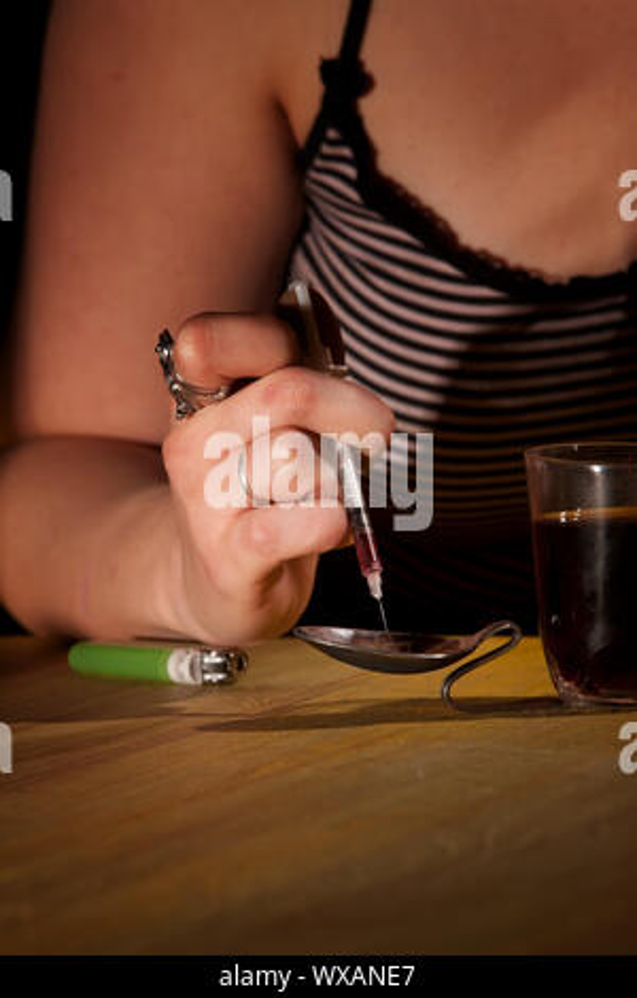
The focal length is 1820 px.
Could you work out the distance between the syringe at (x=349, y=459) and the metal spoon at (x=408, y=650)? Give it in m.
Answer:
0.07 metres.
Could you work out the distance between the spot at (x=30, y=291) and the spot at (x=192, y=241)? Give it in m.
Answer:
0.08 metres.
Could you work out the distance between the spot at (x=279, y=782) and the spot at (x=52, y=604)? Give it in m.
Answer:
0.26 metres.
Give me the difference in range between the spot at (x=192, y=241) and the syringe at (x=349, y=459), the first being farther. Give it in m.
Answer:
0.17 metres.
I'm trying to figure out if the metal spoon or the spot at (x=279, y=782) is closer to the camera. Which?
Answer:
The spot at (x=279, y=782).
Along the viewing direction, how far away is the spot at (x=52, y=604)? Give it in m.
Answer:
0.74 metres.
